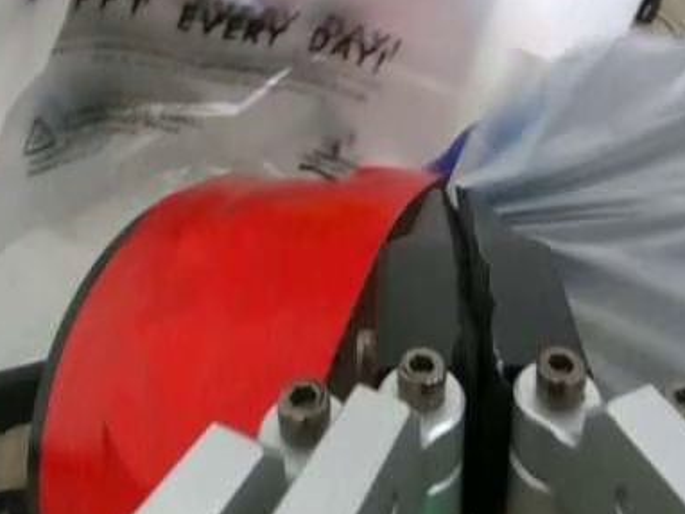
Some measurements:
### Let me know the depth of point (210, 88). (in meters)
0.379 m

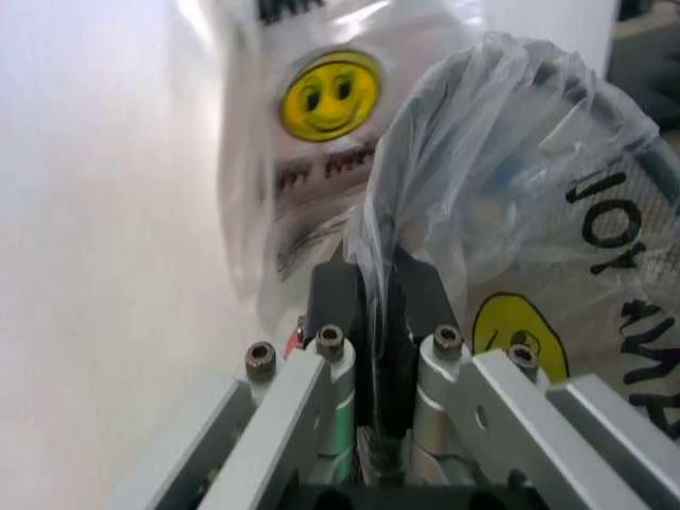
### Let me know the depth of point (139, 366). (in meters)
0.418 m

